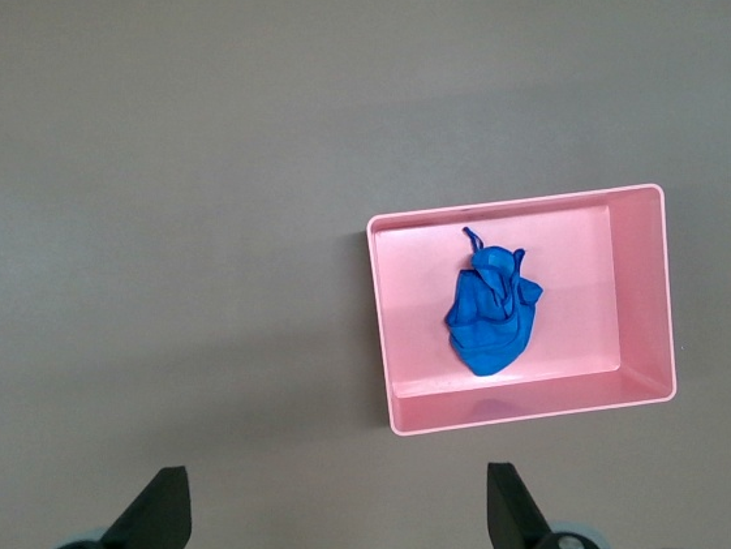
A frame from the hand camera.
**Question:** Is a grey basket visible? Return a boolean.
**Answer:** False

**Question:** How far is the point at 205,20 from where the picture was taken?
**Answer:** Approximately 620 mm

